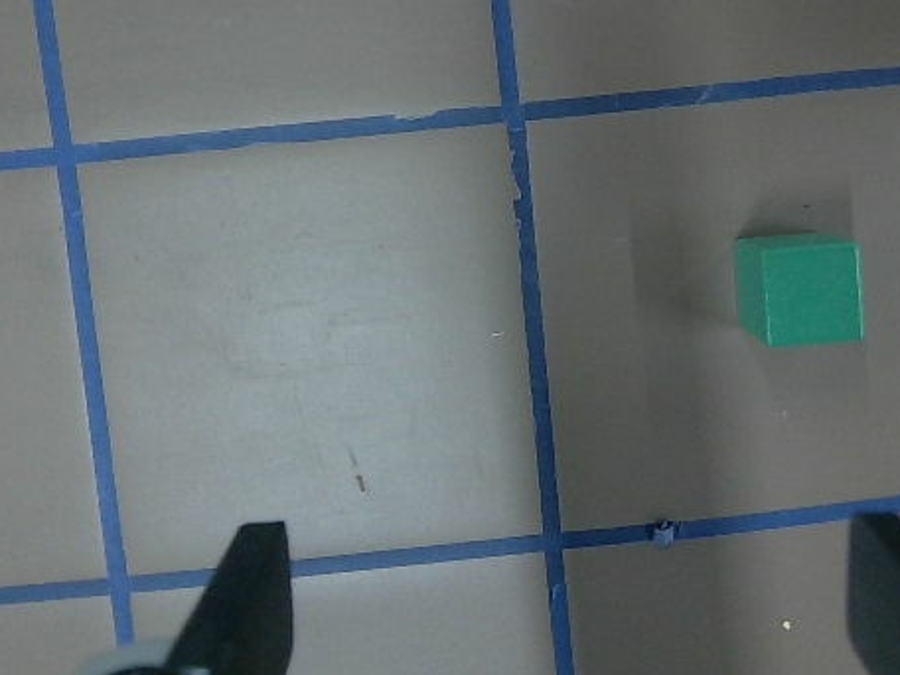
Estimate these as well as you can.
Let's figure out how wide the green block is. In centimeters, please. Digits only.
6.0
